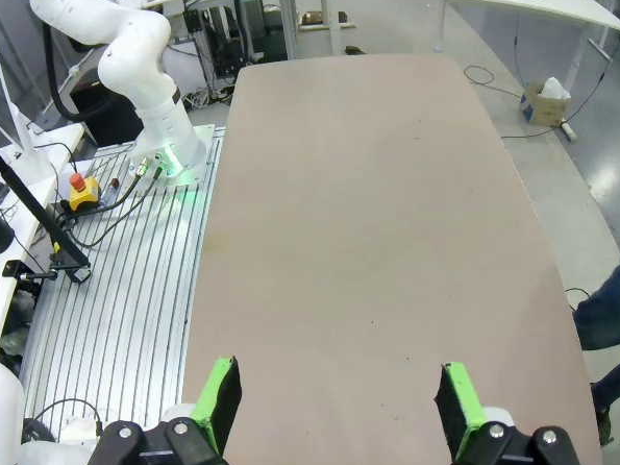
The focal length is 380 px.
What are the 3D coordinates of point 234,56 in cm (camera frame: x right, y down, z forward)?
(-58.7, -138.4, 266.5)

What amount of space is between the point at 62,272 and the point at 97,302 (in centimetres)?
17.4

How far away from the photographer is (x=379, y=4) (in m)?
3.407

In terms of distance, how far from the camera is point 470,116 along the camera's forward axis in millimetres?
764

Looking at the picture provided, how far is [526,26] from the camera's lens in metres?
3.075

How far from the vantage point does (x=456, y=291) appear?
52.5cm

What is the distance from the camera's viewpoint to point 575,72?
1.743 m

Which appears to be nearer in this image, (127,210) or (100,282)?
(100,282)

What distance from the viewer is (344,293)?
0.546m

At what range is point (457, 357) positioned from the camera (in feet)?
1.533

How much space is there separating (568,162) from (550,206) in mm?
467

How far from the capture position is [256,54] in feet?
8.664

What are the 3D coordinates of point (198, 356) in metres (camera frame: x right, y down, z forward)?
(-0.164, 0.180, 0.509)

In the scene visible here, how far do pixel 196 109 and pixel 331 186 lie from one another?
6.980 feet

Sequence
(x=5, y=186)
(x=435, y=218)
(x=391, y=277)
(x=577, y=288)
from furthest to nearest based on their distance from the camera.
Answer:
(x=577, y=288)
(x=5, y=186)
(x=435, y=218)
(x=391, y=277)

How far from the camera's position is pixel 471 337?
18.92 inches

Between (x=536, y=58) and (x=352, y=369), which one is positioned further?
(x=536, y=58)

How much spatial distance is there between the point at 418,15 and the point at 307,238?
3.577 metres

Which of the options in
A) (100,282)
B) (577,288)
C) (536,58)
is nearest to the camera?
(100,282)

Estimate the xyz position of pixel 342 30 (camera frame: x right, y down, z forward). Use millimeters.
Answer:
(289, -1834, 3032)

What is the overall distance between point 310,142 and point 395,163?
182mm

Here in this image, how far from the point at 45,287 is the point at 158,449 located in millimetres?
954

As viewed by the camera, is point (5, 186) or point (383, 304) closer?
point (383, 304)
